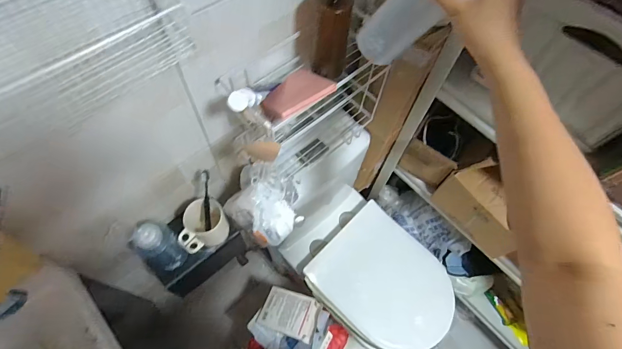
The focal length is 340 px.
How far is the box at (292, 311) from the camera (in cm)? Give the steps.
Edge pixels: (263, 304), (315, 324)
Physical size ≈ 17.6 cm
Size in the image = sqrt((315 - 263)^2 + (324 - 304)^2) = 56 px
Distance = focal length * physical size / size in the image = 340 * 17.6 / 56 = 106.9 cm
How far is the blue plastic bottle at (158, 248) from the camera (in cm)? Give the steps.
Edge pixels: (136, 224), (178, 267)
Physical size ≈ 12.6 cm
Size in the image = sqrt((178 - 136)^2 + (267 - 224)^2) = 60 px
Distance = focal length * physical size / size in the image = 340 * 12.6 / 60 = 71.4 cm
